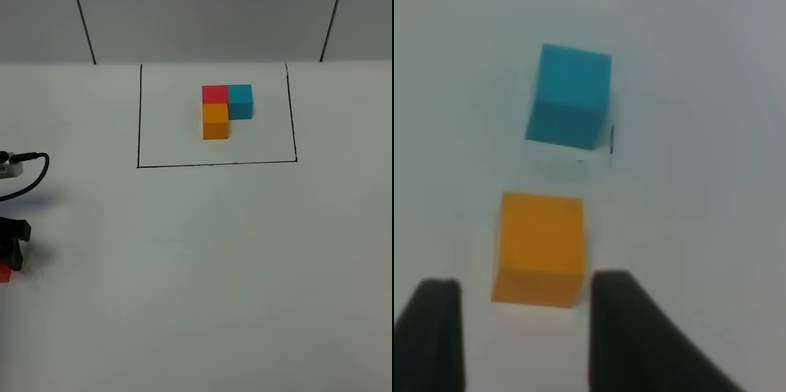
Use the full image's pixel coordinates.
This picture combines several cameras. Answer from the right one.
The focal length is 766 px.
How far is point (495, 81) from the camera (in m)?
0.47
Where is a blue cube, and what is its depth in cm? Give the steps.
Pixel: (569, 95)
Endpoints: (564, 146), (581, 49)
Size in pixels = √((581 − 564)² + (146 − 49)²) = 98 px
Real size ≈ 5.6 cm
Depth = focal length × real size / size in pixels = 766 × 5.6 / 98 = 43.8 cm
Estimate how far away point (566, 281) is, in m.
0.35
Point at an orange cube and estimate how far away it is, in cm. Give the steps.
Pixel: (539, 249)
Endpoints: (536, 304), (547, 195)
Size in pixels = √((547 − 536)² + (304 − 195)²) = 110 px
Real size ≈ 5.3 cm
Depth = focal length × real size / size in pixels = 766 × 5.3 / 110 = 36.9 cm
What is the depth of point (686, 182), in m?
0.44
